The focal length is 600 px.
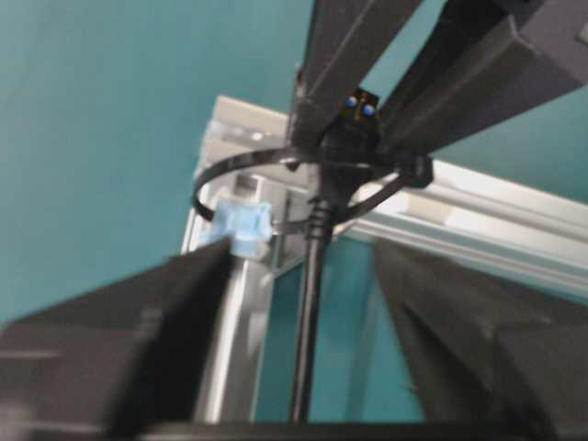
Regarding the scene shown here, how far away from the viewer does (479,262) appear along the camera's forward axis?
0.775ft

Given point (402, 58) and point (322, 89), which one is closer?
point (322, 89)

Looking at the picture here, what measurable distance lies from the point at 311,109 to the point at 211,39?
0.131m

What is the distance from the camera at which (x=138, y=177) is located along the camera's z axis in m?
0.215

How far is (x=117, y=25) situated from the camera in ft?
0.768

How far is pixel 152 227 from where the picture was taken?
0.210 meters

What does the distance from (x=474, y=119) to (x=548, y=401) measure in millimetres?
79

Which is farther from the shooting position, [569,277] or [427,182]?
[569,277]

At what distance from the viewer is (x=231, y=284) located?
0.186 m

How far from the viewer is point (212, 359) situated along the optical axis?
0.178m

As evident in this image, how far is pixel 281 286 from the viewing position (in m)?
0.216

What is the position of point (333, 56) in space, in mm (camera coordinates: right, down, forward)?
(8, -34, 116)

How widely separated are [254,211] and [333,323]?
0.059 m

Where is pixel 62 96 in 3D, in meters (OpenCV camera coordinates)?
(-0.083, -0.048, 0.217)

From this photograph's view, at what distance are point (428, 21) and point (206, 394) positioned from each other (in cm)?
21.1

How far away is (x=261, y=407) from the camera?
20.0cm

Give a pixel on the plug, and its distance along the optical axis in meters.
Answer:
(355, 124), 0.142 meters

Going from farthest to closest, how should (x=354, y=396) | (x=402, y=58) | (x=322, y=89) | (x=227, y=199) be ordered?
(x=402, y=58) → (x=354, y=396) → (x=227, y=199) → (x=322, y=89)

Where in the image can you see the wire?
(307,322)
